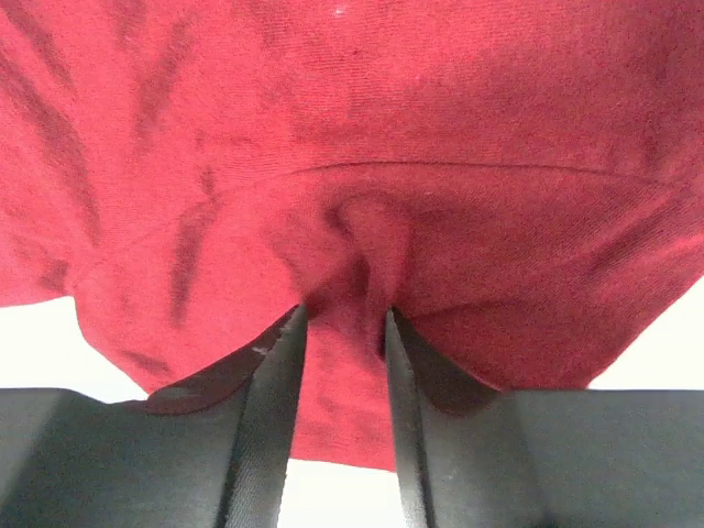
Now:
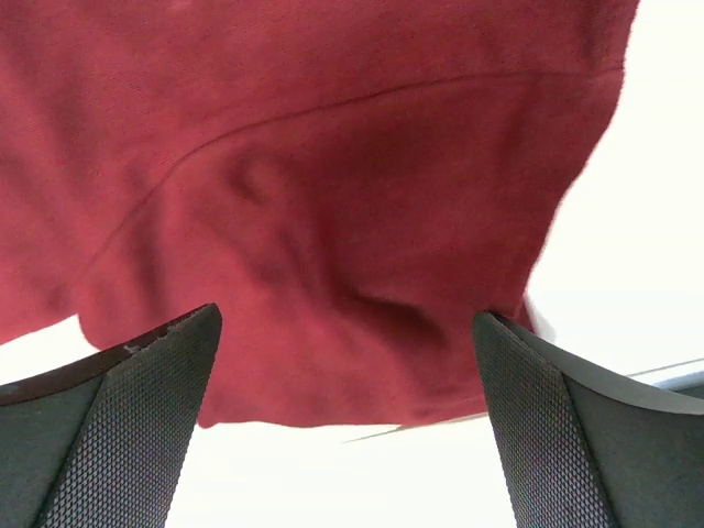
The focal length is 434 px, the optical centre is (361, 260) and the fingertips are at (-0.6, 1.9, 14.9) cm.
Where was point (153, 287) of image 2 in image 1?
[180, 291]
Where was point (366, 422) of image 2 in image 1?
[362, 464]
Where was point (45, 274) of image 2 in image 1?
[47, 250]
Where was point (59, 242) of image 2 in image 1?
[84, 220]
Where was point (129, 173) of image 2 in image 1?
[203, 169]
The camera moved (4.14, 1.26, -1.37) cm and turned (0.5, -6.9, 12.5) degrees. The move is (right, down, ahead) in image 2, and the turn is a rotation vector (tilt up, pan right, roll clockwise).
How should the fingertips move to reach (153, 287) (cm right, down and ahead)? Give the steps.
Same point in image 1: (180, 291)
Lens distortion: small
Corrected for the turn = (180, 291) rotated by (-0.5, 6.9, -12.5) degrees = (249, 325)
Parallax in x = 249 − 153 = 96 px
Pixels from centre = 249 − 361 = -112 px
Depth = (focal length × move right − pixels from centre × move ahead) / parallax = (434 × 4.14 − (-112) × (-1.37)) / 96 = (1796.76 − 153.44) / 96 = 1643.32 / 96 = 17.1 cm
Right of the camera = (x − centre x) × depth / focal length = (153 − 361) × 17.1 / 434 = -8.2 cm
Down from the camera = (y − centre y) × depth / focal length = (287 − 260) × 17.1 / 434 = 1.1 cm
Offset = (right, down, depth) − fingertips = (-8.2, 1.1, 17.1) − (-0.6, 1.9, 14.9) = (-7.6, -0.8, 2.2) cm
Between the fingers? no
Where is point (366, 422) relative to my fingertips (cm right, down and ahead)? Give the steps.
Same point in image 1: (362, 464)
Lens distortion: small
Corrected for the turn = (362, 464) rotated by (-0.5, 6.9, -12.5) degrees = (460, 461)
Parallax in x = 460 − 366 = 94 px
Pixels from centre = 460 − 361 = 99 px
Depth = (focal length × move right − pixels from centre × move ahead) / parallax = (434 × 4.14 − 99 × (-1.37)) / 94 = (1796.76 − (-135.63)) / 94 = 1932.39 / 94 = 20.6 cm
Right of the camera = (x − centre x) × depth / focal length = (366 − 361) × 20.6 / 434 = 0.2 cm
Down from the camera = (y − centre y) × depth / focal length = (422 − 260) × 20.6 / 434 = 7.7 cm
Offset = (right, down, depth) − fingertips = (0.2, 7.7, 20.6) − (-0.6, 1.9, 14.9) = (0.8, 5.8, 5.7) cm
Between the fingers? no
